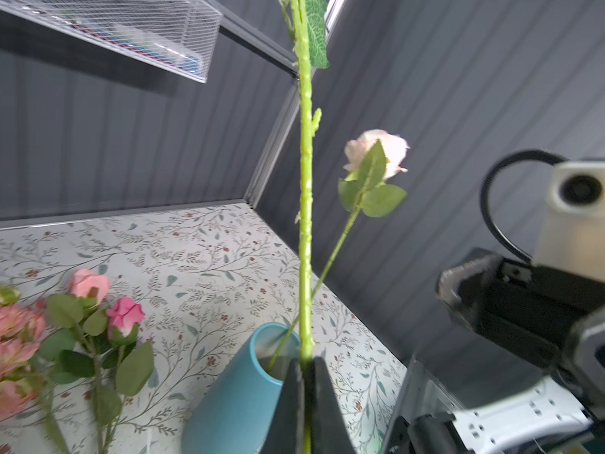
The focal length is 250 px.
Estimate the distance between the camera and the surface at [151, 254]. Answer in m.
0.560 m
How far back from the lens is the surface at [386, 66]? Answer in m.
0.656 m
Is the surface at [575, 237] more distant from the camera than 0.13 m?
yep
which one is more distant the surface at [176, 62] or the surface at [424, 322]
the surface at [424, 322]
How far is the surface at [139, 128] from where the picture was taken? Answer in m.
0.554 m
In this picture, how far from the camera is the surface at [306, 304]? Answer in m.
0.096 m
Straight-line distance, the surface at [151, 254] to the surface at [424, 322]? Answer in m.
0.708 m
